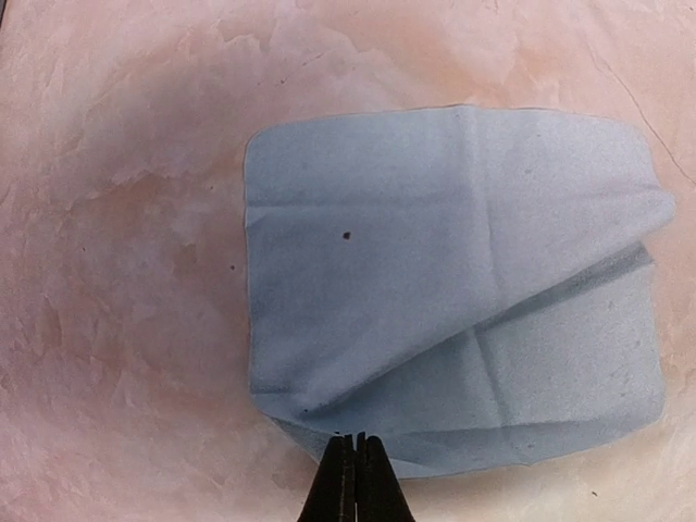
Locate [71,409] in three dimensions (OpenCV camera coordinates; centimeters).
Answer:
(-12.0, 6.4, 12.7)

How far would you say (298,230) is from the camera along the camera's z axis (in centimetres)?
11.2

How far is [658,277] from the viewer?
0.324 feet

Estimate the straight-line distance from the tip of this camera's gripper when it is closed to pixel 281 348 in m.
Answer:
0.038

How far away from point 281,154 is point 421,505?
0.405 feet

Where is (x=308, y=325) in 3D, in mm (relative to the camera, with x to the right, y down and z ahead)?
(-12, 19, 113)

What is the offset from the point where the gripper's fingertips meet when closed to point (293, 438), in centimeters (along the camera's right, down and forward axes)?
(-1.9, 0.7, 2.1)

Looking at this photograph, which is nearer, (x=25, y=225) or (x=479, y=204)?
(x=479, y=204)

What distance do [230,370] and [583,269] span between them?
4.54 inches

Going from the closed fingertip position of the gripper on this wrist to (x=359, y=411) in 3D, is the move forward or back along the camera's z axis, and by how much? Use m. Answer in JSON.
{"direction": "forward", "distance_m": 0.018}

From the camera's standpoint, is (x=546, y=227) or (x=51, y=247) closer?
(x=546, y=227)

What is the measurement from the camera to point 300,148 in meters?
0.111

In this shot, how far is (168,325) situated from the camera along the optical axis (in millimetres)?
119

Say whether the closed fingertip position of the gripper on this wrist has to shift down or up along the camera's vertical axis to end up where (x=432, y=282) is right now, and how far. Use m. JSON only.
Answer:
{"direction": "up", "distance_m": 0.045}

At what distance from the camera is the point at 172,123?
11.6 centimetres

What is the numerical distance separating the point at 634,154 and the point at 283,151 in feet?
0.374

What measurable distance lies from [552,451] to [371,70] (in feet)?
0.448

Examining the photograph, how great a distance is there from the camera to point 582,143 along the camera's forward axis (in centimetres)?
10.1

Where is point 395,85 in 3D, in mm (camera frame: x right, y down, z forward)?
(14, -53, 107)

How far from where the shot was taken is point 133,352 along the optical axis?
4.76 inches

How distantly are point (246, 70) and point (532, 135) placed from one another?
9.3 centimetres

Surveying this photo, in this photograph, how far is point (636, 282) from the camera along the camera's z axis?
0.329 ft

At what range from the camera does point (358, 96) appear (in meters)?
0.108

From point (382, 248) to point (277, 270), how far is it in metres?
0.032
